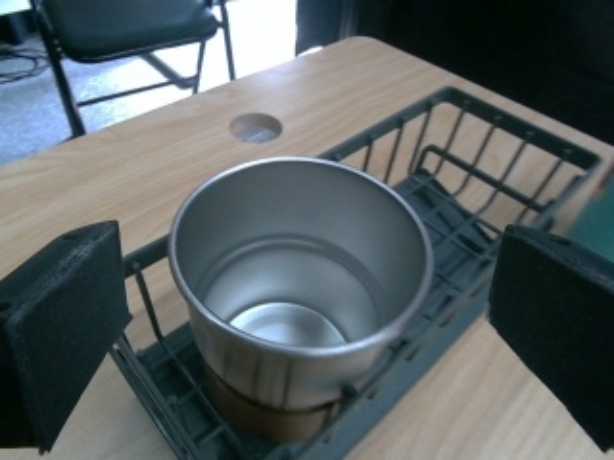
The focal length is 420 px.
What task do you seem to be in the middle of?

Picking or placing a cup at a rack

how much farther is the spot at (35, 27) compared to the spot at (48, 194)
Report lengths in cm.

That's about 137.6cm.

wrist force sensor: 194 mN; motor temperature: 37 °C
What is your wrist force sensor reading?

194 mN

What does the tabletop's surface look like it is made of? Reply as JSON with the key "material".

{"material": "wood"}

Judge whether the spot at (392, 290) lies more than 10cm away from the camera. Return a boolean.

true

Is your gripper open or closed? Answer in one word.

Open

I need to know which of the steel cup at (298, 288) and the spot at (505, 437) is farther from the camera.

It would be the spot at (505, 437).

